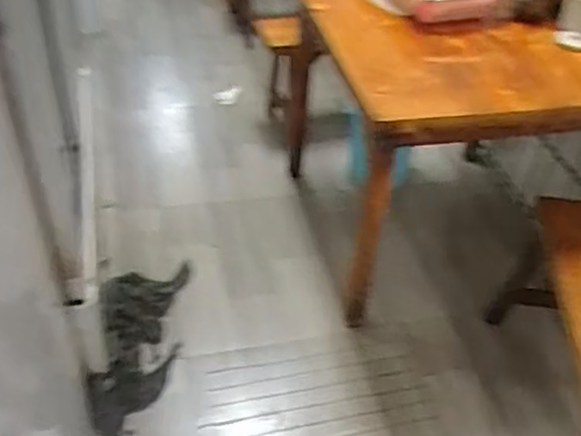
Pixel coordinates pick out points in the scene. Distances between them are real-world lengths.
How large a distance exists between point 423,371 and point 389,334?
13.9 centimetres

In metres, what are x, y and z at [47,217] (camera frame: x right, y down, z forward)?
(-0.469, -0.001, 1.300)

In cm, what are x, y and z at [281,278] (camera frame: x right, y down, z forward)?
(-2.5, 17.6, 191.6)

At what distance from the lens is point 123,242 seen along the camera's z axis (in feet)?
6.259

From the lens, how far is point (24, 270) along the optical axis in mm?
1288

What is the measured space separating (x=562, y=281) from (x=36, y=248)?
112.6cm

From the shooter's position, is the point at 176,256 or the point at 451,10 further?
the point at 176,256

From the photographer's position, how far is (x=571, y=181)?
7.056 feet

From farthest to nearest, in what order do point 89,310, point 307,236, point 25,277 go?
point 307,236, point 89,310, point 25,277

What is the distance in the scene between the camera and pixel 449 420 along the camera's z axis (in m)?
1.600

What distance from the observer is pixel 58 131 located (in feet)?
5.166

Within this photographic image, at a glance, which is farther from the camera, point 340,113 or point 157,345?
point 340,113

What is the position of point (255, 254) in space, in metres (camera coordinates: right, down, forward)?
(-0.106, 0.112, 1.991)

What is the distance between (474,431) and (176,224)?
1050mm

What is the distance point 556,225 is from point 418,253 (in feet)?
1.310

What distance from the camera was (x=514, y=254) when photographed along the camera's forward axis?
1.827m

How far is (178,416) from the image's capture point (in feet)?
5.153

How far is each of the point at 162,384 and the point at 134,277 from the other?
1.137 ft

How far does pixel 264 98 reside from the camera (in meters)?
2.655

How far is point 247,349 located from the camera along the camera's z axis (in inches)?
67.65

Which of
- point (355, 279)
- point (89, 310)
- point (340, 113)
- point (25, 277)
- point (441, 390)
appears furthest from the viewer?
point (340, 113)

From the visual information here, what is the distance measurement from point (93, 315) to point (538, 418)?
1.078m

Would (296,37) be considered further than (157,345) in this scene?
Yes
